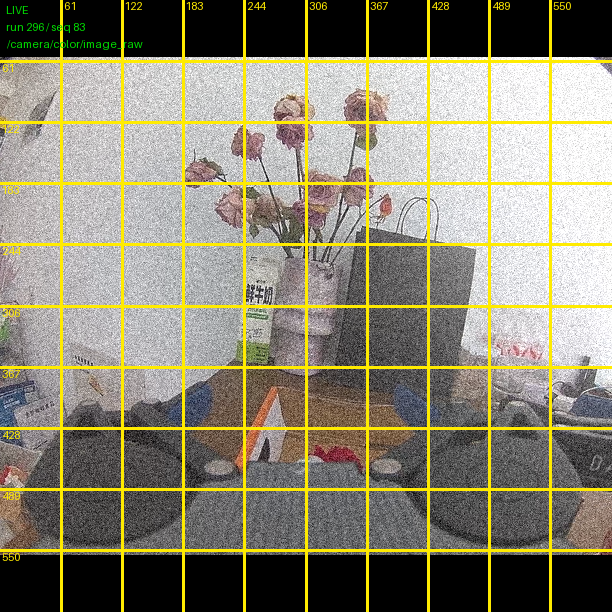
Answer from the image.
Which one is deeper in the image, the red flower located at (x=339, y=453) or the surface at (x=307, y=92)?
surface at (x=307, y=92)
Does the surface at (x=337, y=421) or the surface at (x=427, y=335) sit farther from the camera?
surface at (x=427, y=335)
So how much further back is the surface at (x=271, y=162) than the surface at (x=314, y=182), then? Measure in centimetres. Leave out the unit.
21.3
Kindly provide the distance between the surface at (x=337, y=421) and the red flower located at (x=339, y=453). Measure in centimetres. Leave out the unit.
9.7
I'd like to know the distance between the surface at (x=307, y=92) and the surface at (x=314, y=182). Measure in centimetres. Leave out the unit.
42.1
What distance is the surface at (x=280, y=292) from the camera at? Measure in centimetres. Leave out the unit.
62.3
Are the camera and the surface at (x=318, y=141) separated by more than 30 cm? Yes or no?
yes
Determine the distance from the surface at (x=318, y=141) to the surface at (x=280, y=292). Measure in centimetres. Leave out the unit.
40.1
